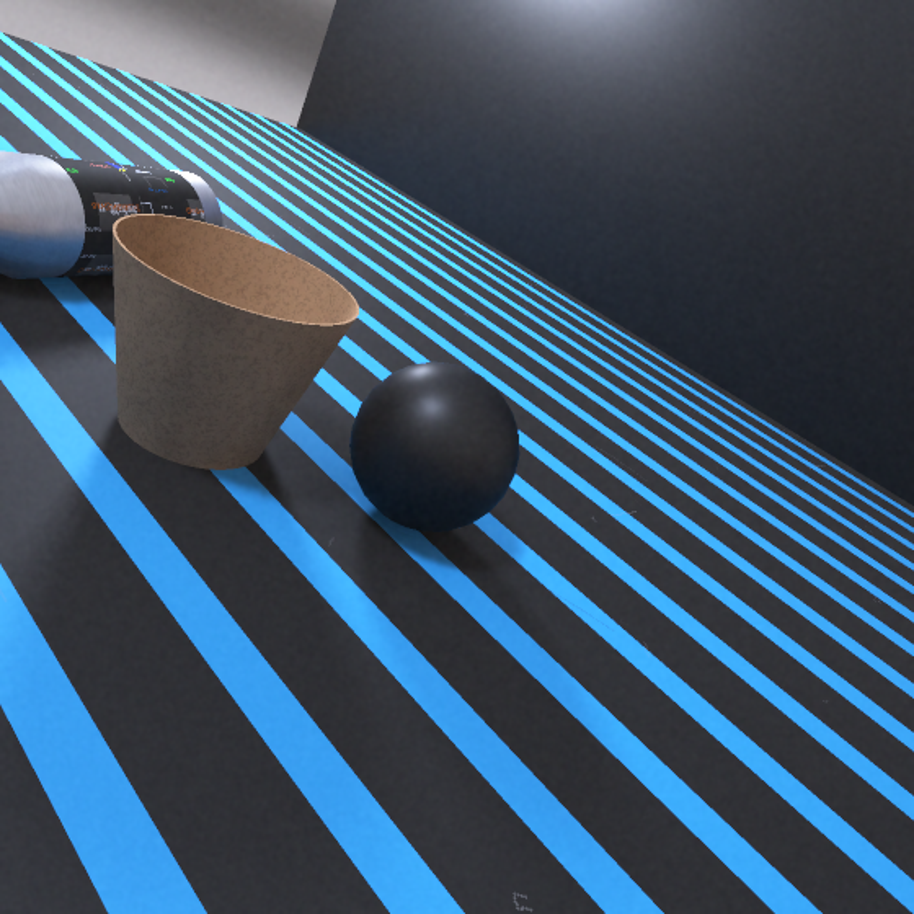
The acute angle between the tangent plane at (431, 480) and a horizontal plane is 88°.
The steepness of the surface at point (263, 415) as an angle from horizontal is 76°.
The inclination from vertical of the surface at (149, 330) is 13°.
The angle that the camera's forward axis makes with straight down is 67°.
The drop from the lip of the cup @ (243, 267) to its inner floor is 6.4 centimetres.
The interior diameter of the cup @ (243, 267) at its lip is 8.7 centimetres.
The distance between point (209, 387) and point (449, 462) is 8.6 centimetres.
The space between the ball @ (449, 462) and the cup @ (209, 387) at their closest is 2.0 centimetres.
